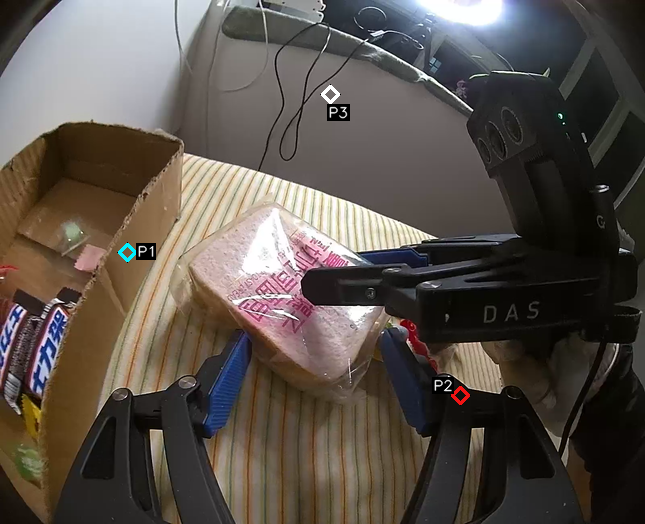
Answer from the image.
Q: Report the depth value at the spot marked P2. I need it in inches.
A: 2.5 inches.
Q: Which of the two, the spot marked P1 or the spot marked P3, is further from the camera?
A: The spot marked P3.
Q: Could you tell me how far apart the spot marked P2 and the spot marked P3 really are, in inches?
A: 21.0 inches.
